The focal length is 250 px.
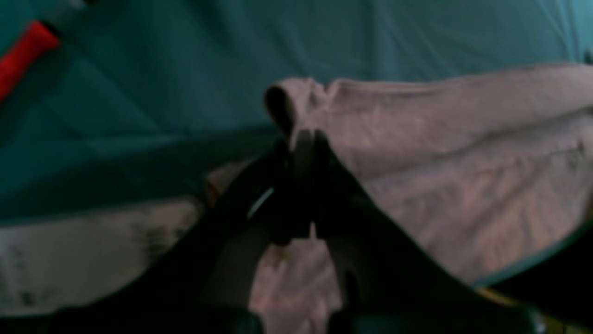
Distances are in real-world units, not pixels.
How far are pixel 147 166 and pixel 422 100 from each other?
19.7 cm

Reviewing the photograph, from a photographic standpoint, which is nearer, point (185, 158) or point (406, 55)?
point (185, 158)

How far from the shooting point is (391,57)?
0.186 meters

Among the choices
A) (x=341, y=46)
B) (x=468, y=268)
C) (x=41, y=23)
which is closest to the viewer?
(x=41, y=23)

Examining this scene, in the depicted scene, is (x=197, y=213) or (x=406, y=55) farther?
(x=406, y=55)

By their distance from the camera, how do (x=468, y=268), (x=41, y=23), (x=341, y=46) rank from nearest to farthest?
(x=41, y=23), (x=341, y=46), (x=468, y=268)

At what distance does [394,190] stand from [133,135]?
0.582ft

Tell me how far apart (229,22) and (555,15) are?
32.2 centimetres

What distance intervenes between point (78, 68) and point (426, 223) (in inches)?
9.93

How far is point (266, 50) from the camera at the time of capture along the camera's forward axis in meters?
0.157

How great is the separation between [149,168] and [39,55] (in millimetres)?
74

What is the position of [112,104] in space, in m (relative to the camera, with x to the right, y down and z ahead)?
(-0.101, -0.035, 0.133)

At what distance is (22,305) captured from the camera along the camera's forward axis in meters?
0.115

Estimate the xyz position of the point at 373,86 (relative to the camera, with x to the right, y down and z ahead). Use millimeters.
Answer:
(52, -61, 182)

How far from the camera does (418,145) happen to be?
0.198 metres

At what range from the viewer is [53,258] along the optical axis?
0.118 metres

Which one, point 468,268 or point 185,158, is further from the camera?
point 468,268

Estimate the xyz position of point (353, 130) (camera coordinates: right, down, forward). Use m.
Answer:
(0.037, -0.028, 0.181)

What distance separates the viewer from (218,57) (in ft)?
0.486

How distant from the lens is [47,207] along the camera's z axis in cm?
12.7

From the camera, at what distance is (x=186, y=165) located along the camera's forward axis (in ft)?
0.485

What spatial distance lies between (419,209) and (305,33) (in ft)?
0.521

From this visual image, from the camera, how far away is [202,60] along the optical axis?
0.146 metres
